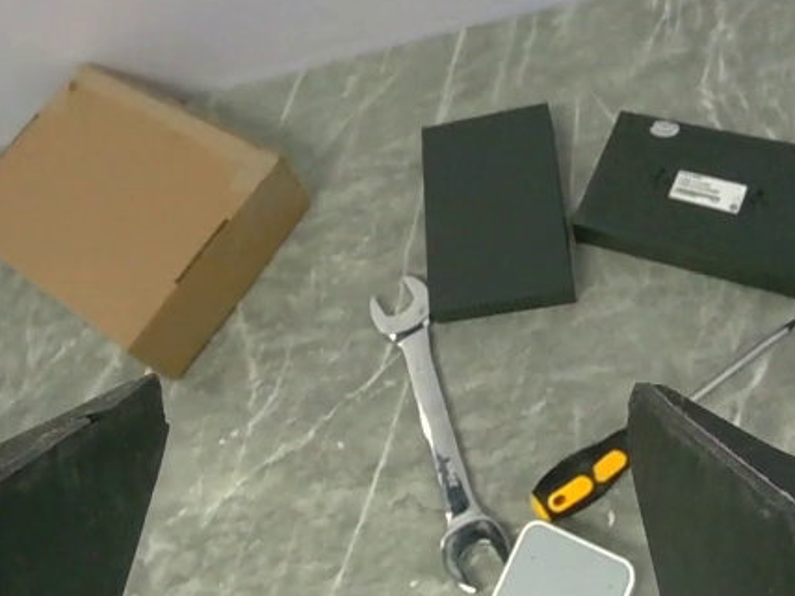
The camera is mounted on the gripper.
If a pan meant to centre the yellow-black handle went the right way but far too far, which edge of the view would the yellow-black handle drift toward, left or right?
Left
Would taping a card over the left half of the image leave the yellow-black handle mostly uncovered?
Yes
